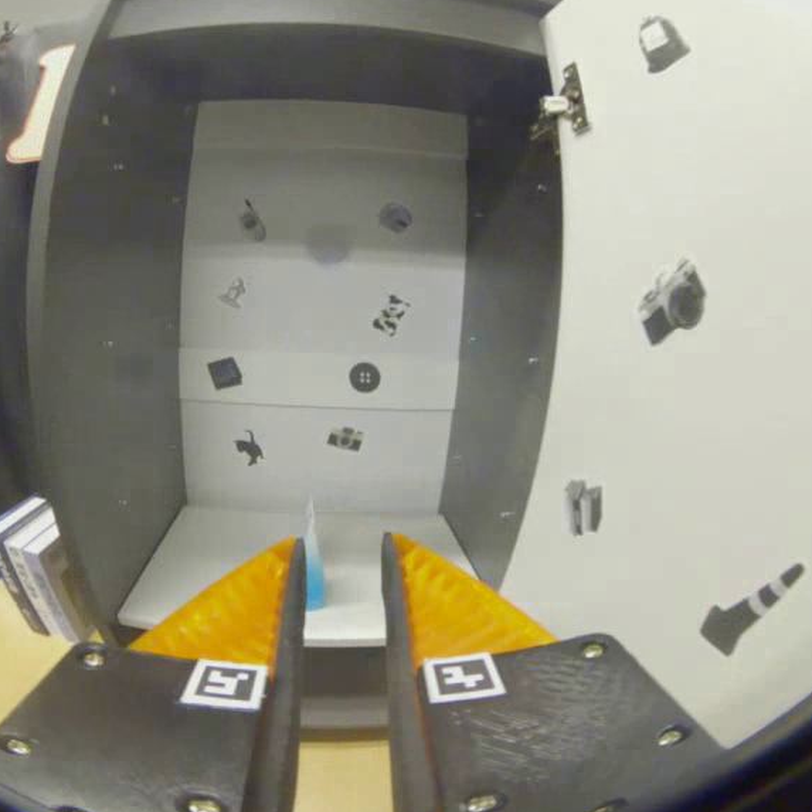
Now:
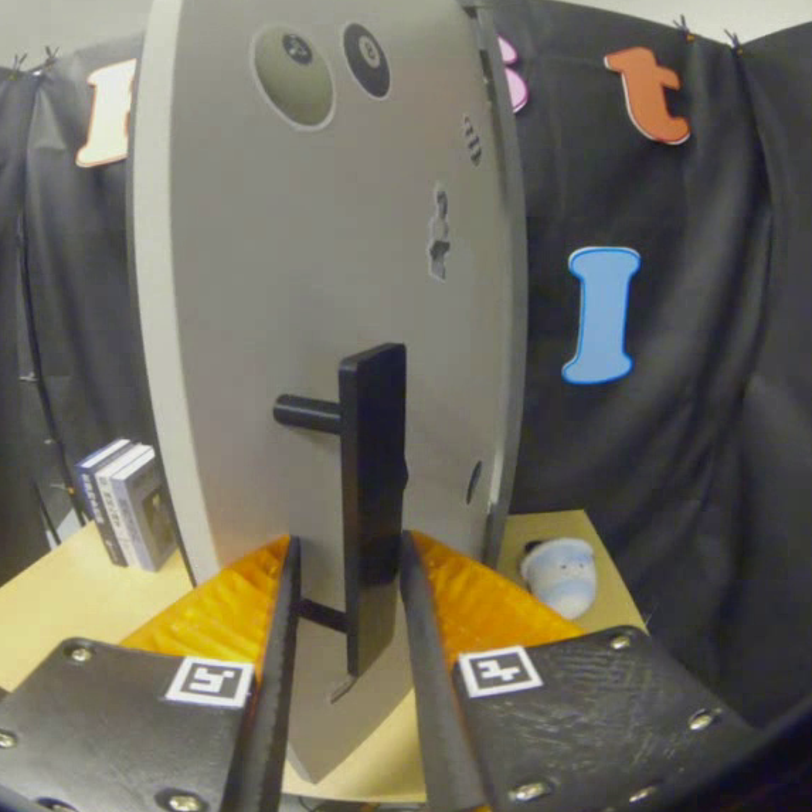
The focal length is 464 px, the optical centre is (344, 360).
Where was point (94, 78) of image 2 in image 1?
[45, 60]
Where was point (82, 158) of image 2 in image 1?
[13, 152]
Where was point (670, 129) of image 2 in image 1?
hidden
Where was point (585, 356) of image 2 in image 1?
hidden
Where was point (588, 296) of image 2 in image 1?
hidden
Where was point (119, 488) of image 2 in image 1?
[32, 561]
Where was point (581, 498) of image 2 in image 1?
hidden
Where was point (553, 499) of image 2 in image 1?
hidden
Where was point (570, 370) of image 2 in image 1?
hidden
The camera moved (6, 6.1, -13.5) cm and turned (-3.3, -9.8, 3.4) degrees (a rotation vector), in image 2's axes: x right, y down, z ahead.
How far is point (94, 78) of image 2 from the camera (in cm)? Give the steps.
Same point in image 1: (45, 60)
Lens distortion: too large to triangulate
Depth ~ 64.9 cm
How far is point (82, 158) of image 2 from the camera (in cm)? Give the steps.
Same point in image 1: (13, 152)
Lens distortion: too large to triangulate
Depth ~ 69.9 cm
